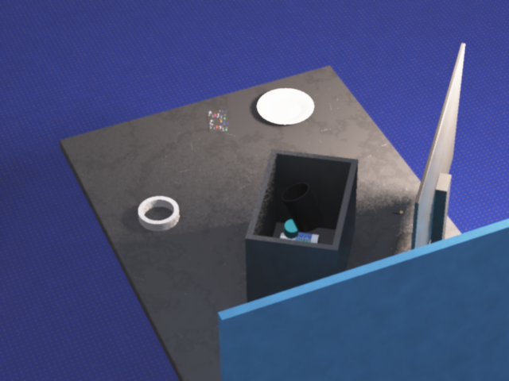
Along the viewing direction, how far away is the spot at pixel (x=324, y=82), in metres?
3.81 metres
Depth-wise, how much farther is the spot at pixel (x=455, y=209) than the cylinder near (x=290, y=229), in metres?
1.21 metres
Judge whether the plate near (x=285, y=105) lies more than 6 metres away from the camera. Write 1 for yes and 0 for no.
0
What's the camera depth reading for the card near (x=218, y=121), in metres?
3.69 metres
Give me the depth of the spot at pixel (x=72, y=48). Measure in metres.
5.14 metres
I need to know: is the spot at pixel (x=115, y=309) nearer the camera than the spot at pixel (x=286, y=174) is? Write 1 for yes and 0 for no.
0
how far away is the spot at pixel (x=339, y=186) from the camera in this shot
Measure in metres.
3.29 metres
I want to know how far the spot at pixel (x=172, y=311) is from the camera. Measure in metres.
3.20 metres
